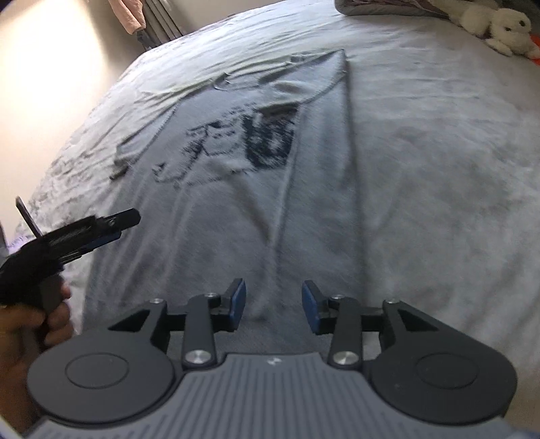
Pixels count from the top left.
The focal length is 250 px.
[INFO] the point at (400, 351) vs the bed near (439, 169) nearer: The point at (400, 351).
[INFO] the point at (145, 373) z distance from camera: 0.05 m.
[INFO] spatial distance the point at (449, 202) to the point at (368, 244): 0.09 m.
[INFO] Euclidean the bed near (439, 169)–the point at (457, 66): 0.28 m.
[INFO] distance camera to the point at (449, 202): 0.18 m.
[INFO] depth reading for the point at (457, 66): 0.27 m.
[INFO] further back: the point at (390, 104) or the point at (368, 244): The point at (390, 104).
